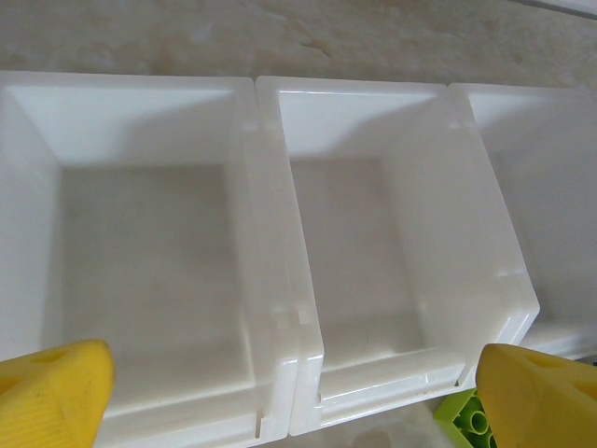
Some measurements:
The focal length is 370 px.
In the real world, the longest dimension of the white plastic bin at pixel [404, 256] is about 18cm.
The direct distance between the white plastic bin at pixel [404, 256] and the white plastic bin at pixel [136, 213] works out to 19cm.
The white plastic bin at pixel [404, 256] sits 27cm from the camera.
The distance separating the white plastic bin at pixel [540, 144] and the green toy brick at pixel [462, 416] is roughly 21cm.
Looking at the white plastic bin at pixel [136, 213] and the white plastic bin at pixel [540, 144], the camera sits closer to the white plastic bin at pixel [136, 213].
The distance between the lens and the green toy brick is 23cm.
